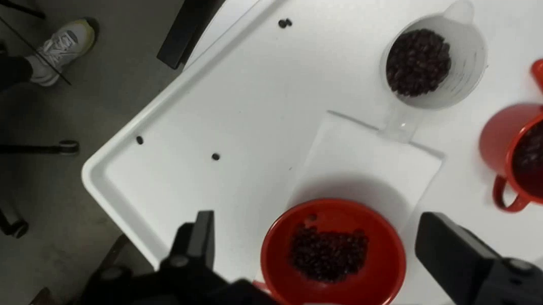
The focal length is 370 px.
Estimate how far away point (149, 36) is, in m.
1.192
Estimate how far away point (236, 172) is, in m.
0.495
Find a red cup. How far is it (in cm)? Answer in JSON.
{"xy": [503, 135], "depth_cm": 37.2}
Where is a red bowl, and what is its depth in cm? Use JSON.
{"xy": [375, 274], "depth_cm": 46.8}
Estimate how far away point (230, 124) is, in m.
0.475
